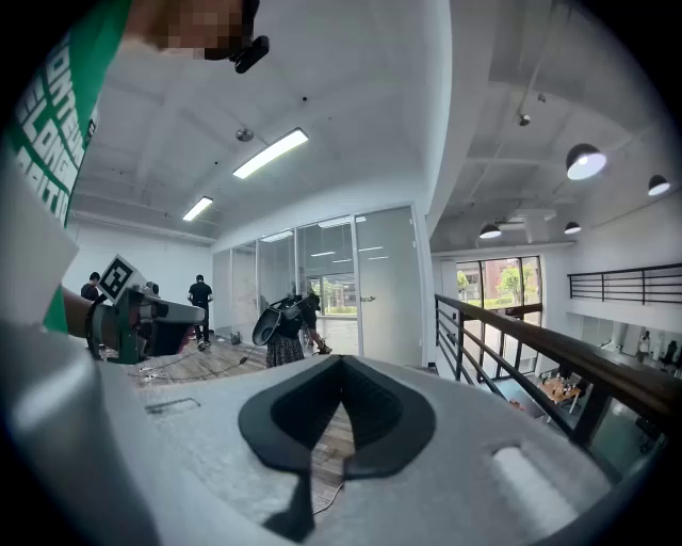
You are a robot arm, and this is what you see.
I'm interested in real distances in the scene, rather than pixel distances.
Prompt: How far from the point at column 458, row 259 is the point at column 326, row 235? Reply in plain English.
Response: About 425cm.

Prompt: which is nearer, the point at column 326, row 235 or the point at column 291, row 305
Reply in plain English.
Response: I'd say the point at column 291, row 305.

Prompt: Where along the depth axis is the point at column 458, row 259, counting from the camera? Reply in plain English.
Response: Around 435cm.

Prompt: Is the point at column 481, row 195 or the point at column 358, row 126 the nearer one? Reply in plain English.
Response: The closer one is the point at column 358, row 126.

